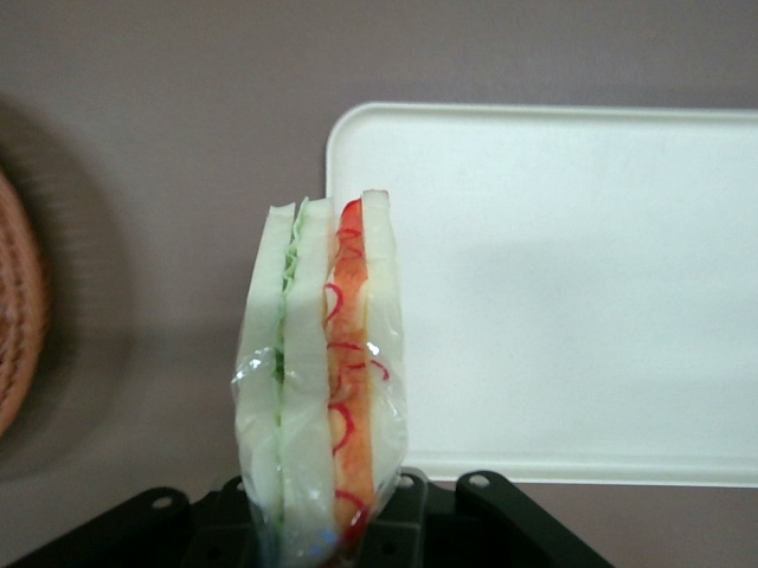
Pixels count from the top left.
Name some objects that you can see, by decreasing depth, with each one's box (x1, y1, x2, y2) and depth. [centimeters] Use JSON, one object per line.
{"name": "white tray", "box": [327, 103, 758, 486], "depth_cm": 33.4}
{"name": "brown wicker basket", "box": [0, 172, 49, 435], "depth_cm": 28.7}

